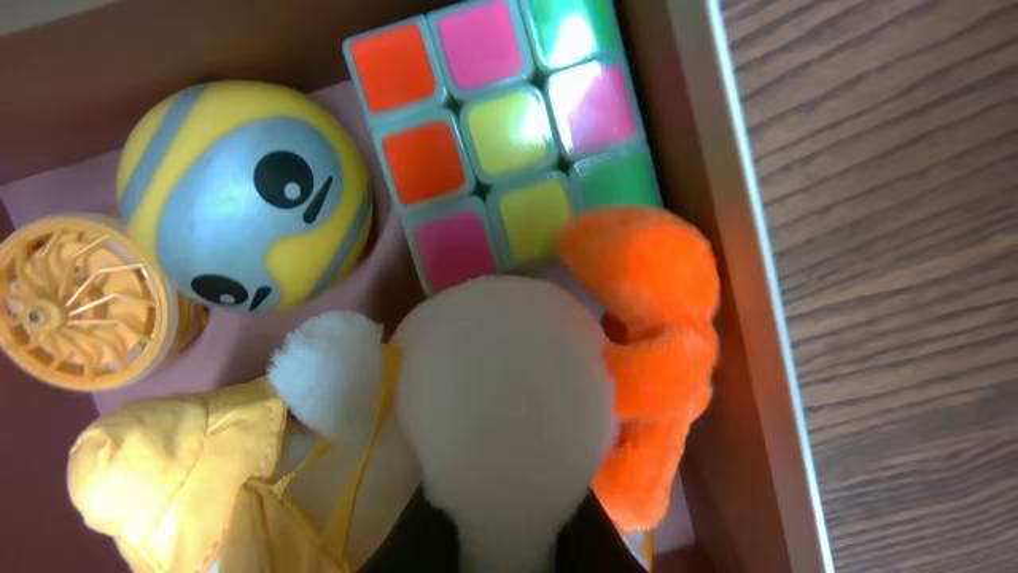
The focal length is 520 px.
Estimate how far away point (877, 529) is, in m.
0.191
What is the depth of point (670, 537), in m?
0.188
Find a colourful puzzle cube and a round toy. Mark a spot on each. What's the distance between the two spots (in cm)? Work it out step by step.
Colourful puzzle cube: at (384, 85), depth ≈ 11.0 cm
Round toy: at (245, 198), depth ≈ 11.5 cm
Offset across the image ≈ 4.0 cm
Depth offset = 11.5 - 11.0 = 0.5 cm
Total distance = √(offset across the image² + depth offset²) = √(4.0² + 0.5²) = 4.0 cm
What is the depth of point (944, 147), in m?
0.167
